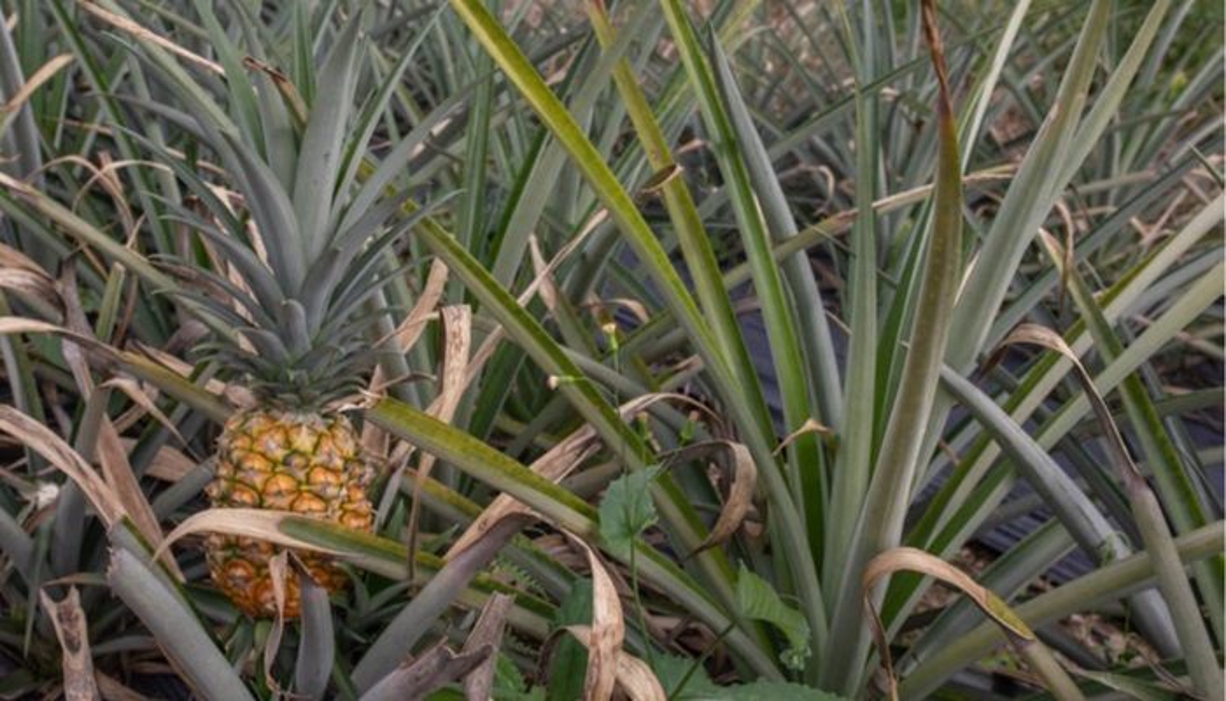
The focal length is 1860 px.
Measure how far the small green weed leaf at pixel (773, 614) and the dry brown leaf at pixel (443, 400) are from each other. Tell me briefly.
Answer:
0.28 m
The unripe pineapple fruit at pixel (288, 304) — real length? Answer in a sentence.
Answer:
It's about 0.41 m long.
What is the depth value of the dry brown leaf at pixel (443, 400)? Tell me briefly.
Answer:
1.35 m.
